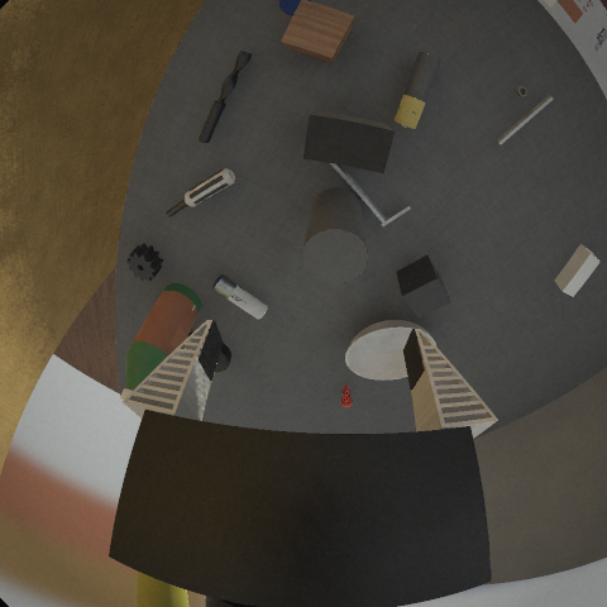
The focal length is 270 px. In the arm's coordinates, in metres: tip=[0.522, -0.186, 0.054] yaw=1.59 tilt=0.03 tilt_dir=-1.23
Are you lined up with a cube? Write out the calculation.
Cube: at (318, 30)
Spot straight below the gripper: (321, 250)
Gap right in the picture: about -0.009 m
Gap up in the picture: about 0.149 m
Picture right, in the arm's axes = (cos(yaw), sin(yaw)) = (cos(1.59), sin(1.59)) = (-0.019, 1.000)
Picture up, in the arm's axes = (-sin(yaw), cos(yaw)) = (-1.000, -0.019)
Move = gap right * picture right + gap up * picture up = -0.009 * (-0.019, 1.000) + 0.149 * (-1.000, -0.019) = (-0.149, -0.012) m
Goal = tip + move = (0.522, -0.186) + (-0.149, -0.012) = (0.373, -0.198) m
Distance to move = sqrt((-0.149)^2 + (-0.012)^2) = 0.149 m
Lined up (within 0.02 m)? 0.149 >= 0.02, so no
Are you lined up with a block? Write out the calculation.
Block: at (348, 141)
Spot straight below the gripper: (321, 250)
Gap right in the picture: about 0.014 m
Gap up in the picture: about 0.070 m
Picture right, in the arm's axes = (cos(yaw), sin(yaw)) = (cos(1.59), sin(1.59)) = (-0.019, 1.000)
Picture up, in the arm's axes = (-sin(yaw), cos(yaw)) = (-1.000, -0.019)
Move = gap right * picture right + gap up * picture up = 0.014 * (-0.019, 1.000) + 0.070 * (-1.000, -0.019) = (-0.070, 0.013) m
Goal = tip + move = (0.522, -0.186) + (-0.070, 0.013) = (0.452, -0.173) m
Distance to move = sqrt((-0.070)^2 + 0.013^2) = 0.071 m
Lined up (within 0.02 m)? 0.071 >= 0.02, so no
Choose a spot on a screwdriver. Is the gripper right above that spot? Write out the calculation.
Screwdriver: at (205, 190)
Spot straight below the gripper: (321, 250)
Gap right in the picture: about -0.110 m
Gap up in the picture: about 0.021 m
Picture right, in the arm's axes = (cos(yaw), sin(yaw)) = (cos(1.59), sin(1.59)) = (-0.019, 1.000)
Picture up, in the arm's axes = (-sin(yaw), cos(yaw)) = (-1.000, -0.019)
Move = gap right * picture right + gap up * picture up = -0.110 * (-0.019, 1.000) + 0.021 * (-1.000, -0.019) = (-0.019, -0.110) m
Goal = tip + move = (0.522, -0.186) + (-0.019, -0.110) = (0.503, -0.296) m
Distance to move = sqrt((-0.019)^2 + (-0.110)^2) = 0.112 m
Lined up (within 0.02 m)? 0.112 >= 0.02, so no
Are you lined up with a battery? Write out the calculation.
Battery: at (239, 297)
Spot straight below the gripper: (321, 250)
Gap right in the picture: about -0.096 m
Gap up in the picture: about -0.111 m
Picture right, in the arm's axes = (cos(yaw), sin(yaw)) = (cos(1.59), sin(1.59)) = (-0.019, 1.000)
Picture up, in the arm's axes = (-sin(yaw), cos(yaw)) = (-1.000, -0.019)
Move = gap right * picture right + gap up * picture up = -0.096 * (-0.019, 1.000) + (-0.111) * (-1.000, -0.019) = (0.113, -0.094) m
Goal = tip + move = (0.522, -0.186) + (0.113, -0.094) = (0.635, -0.280) m
Distance to move = sqrt(0.113^2 + (-0.094)^2) = 0.147 m
Lined up (within 0.02 m)? 0.147 >= 0.02, so no
